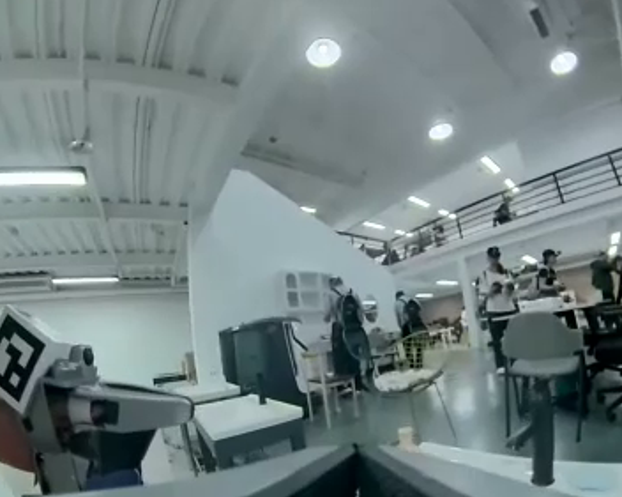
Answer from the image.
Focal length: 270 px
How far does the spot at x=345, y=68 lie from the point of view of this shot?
roughly 4.81 m
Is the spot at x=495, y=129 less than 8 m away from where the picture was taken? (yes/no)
yes
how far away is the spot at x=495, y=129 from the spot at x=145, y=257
roughly 7.85 m
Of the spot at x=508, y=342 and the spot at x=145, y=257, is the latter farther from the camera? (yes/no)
yes
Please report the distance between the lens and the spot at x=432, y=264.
roughly 5.92 m
